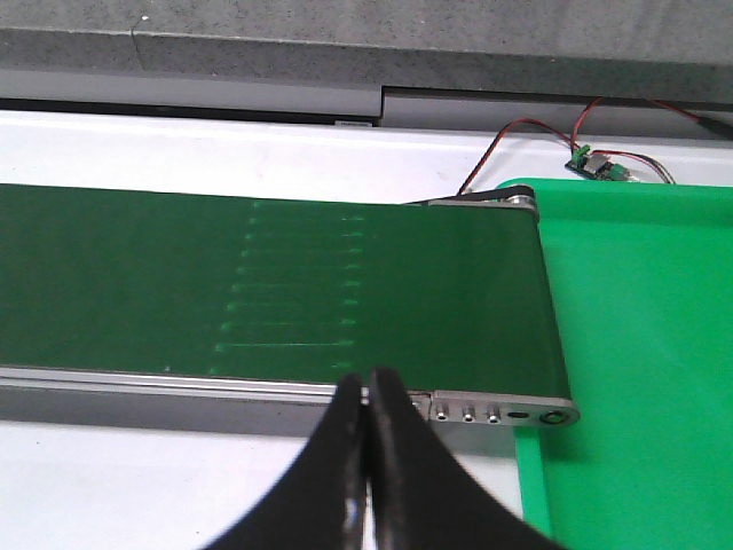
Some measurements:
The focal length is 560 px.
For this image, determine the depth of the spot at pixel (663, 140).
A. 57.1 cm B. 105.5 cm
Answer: A. 57.1 cm
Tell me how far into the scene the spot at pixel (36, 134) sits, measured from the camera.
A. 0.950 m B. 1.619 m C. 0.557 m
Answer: C. 0.557 m
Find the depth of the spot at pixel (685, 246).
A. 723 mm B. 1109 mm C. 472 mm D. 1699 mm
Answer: C. 472 mm
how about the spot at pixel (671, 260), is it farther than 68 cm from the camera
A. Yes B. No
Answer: B. No
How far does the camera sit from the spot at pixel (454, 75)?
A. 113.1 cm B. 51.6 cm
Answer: B. 51.6 cm
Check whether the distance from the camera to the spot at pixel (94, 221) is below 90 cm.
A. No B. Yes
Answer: B. Yes
